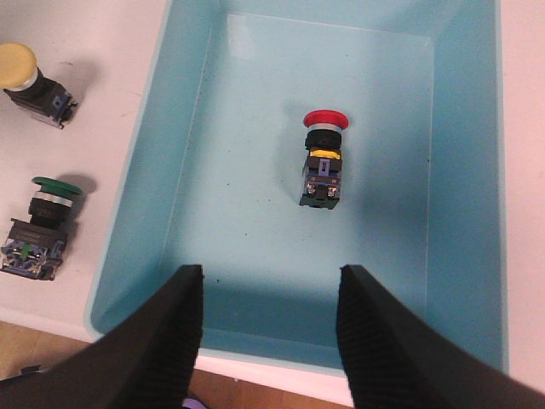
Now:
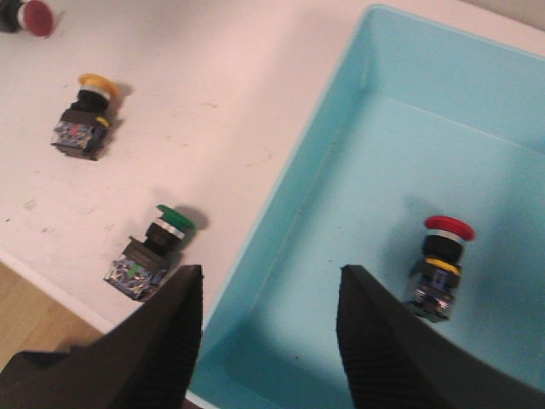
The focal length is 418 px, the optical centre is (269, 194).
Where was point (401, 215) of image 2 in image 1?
[283, 123]
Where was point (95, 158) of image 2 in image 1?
out of view
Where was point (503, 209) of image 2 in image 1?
[372, 92]
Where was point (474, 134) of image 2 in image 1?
[332, 29]
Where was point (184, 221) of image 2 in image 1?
[68, 188]
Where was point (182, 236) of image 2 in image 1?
[70, 203]
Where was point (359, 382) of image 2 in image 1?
on the gripper
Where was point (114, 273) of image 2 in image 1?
[5, 259]
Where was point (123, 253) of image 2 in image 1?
[9, 237]
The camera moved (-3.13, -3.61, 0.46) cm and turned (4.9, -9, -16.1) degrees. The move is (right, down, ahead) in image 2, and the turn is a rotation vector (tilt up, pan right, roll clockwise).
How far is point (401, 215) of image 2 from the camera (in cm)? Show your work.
Match in image 1: (283, 123)
Lens distortion: small
With the camera's turn undone = (283, 123) rotated by (-4.9, 9, 16.1) degrees = (363, 174)
Disparity in y = 174 − 215 = -41 px
Pixels from centre = 174 − 194 = -20 px
Depth = (focal length × move down − pixels from centre × move ahead) / disparity = (418 × (-3.61) − (-20) × 0.46) / (-41) = (-1508.98 − (-9.2)) / (-41) = -1499.78 / (-41) = 36.6 cm
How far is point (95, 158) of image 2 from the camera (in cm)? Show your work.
Match in image 1: out of view, so can't triangulate
Depth by eye ≈ 39.6 cm
